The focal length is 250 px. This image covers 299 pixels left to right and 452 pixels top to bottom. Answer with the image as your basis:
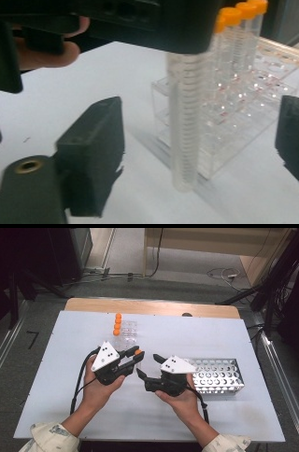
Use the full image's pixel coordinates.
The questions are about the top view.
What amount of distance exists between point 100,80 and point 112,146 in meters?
0.306

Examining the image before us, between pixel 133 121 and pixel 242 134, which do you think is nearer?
pixel 242 134

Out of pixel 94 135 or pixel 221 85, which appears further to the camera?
pixel 221 85

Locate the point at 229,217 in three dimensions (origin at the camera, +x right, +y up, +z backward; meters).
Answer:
(0.067, -0.089, -0.201)

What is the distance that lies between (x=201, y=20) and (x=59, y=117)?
277 millimetres

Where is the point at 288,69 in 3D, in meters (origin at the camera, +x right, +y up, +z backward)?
(0.143, 0.044, -0.239)

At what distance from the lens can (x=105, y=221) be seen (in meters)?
0.213

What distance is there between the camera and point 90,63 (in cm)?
42.5

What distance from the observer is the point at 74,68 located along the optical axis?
16.41 inches

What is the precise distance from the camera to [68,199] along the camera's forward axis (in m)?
0.077

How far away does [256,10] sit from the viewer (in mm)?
244

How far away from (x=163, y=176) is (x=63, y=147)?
0.583ft

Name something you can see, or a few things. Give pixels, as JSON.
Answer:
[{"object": "clear tube rack", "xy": [233, 122]}]

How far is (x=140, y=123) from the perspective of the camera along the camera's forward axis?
0.303 metres

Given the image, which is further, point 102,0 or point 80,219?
point 80,219

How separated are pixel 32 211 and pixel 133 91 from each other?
11.90 inches

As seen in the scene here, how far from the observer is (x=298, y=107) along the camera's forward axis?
0.082 meters

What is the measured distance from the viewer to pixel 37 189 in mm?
64
